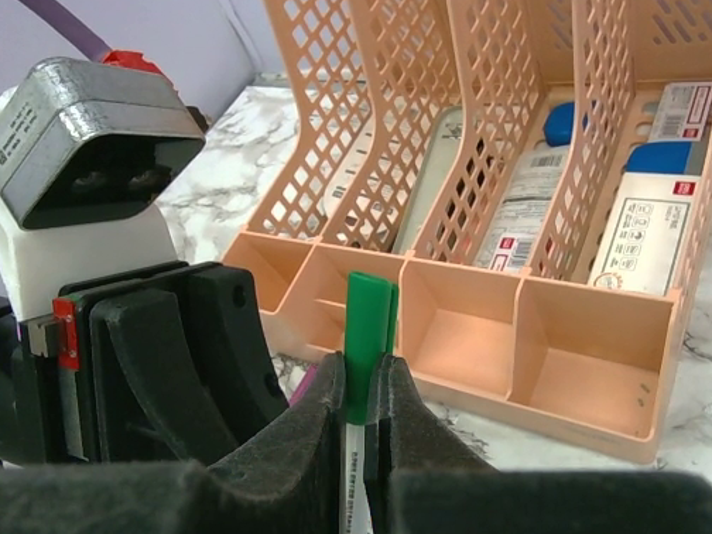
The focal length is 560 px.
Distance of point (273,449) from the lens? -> 8.3 centimetres
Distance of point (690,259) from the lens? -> 31.5 centimetres
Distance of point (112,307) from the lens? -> 15.0 centimetres
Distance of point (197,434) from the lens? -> 15.7 centimetres
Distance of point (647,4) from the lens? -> 41.2 centimetres
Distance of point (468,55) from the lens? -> 40.7 centimetres
